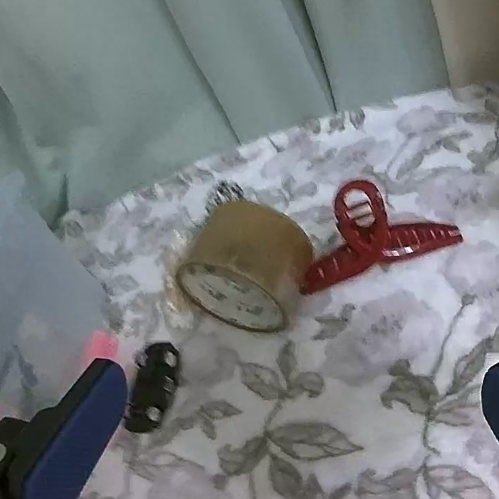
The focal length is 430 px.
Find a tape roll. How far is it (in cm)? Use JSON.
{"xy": [243, 268], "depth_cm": 25.7}
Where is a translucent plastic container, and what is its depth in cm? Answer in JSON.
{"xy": [11, 324], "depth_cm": 28.2}
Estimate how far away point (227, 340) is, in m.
0.318
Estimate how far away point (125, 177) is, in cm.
52.3
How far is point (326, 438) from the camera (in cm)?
23.4
